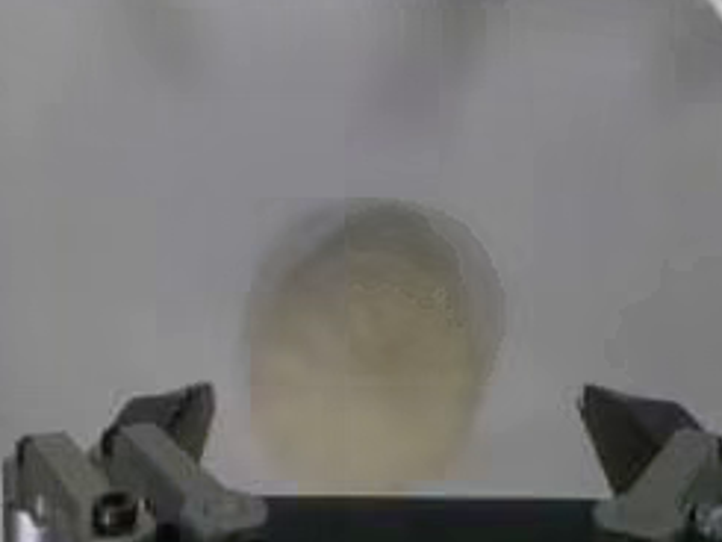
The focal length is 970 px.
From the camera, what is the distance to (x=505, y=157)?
336 mm

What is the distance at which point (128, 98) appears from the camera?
0.32 meters

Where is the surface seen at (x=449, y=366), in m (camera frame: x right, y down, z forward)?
(0.031, 0.032, 0.340)

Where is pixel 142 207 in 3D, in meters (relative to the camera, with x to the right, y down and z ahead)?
(-0.073, -0.021, 0.321)

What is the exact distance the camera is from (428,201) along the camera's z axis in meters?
0.34

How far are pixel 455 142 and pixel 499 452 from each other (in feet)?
0.36

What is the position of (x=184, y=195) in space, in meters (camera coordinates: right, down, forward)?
(-0.059, -0.026, 0.322)

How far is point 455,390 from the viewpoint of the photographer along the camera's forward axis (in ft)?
1.12

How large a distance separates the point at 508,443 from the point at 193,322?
0.392ft

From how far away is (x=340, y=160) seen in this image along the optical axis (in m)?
0.33

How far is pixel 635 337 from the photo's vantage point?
1.152 ft

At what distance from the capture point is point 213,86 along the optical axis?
0.32 metres

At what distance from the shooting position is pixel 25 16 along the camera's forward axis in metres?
0.30

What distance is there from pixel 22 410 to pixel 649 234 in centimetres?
22.5

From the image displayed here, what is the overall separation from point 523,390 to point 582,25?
13.0 cm

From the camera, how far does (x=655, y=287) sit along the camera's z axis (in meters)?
0.35

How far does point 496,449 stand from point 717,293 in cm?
9.8

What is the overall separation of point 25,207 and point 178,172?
5.1 cm
